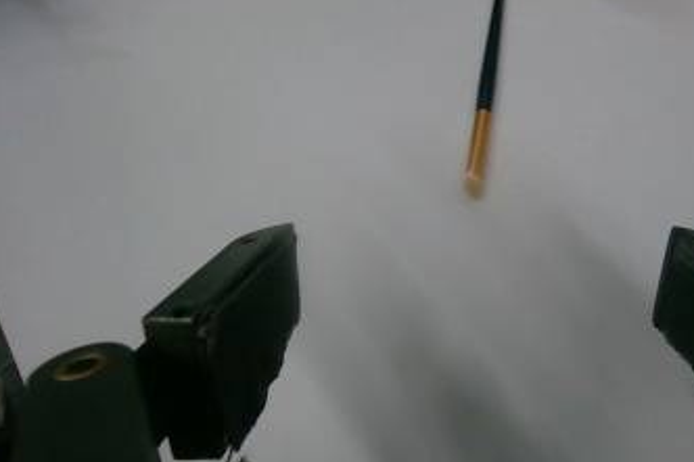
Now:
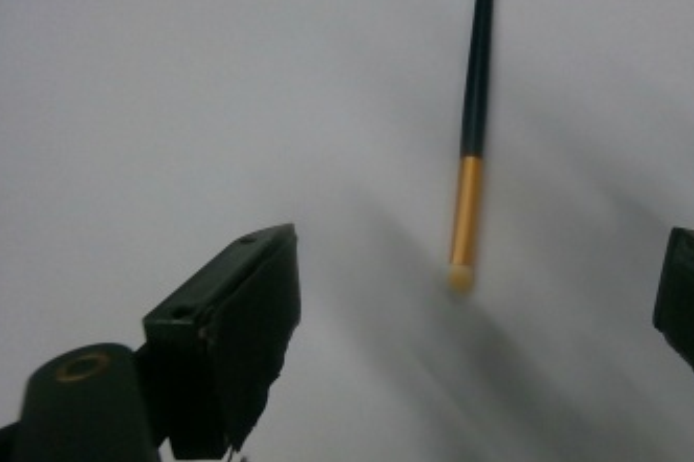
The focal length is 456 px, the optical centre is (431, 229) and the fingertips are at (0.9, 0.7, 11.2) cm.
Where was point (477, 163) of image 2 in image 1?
[487, 115]
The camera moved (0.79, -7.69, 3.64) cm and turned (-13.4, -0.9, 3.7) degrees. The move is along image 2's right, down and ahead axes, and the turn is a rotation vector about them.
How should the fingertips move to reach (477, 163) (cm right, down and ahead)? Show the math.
Same point in image 1: (487, 115)
Lens distortion: small
Without the rotation = (487, 115) rotated by (13.4, 0.9, -3.7) degrees = (488, -12)
Parallax in y = -12 - 163 = -175 px
Pixels from centre = -12 - 229 = -241 px
Depth = (focal length · move down - pixels from centre · move ahead) / parallax = (456 · (-7.69) - (-241) · 3.64) / (-175) = (-3506.64 - (-877.24)) / (-175) = -2629.4 / (-175) = 15.0 cm
Right of the camera = (x - centre x) · depth / focal length = (477 - 431) · 15.0 / 456 = 1.5 cm
Down from the camera = (y - centre y) · depth / focal length = (163 - 229) · 15.0 / 456 = -2.2 cm
From the fingertips = (right, down, depth) - fingertips = (1.5, -2.2, 15.0) - (0.9, 0.7, 11.2) = (0.6, -2.9, 3.8) cm
Between the fingers? no
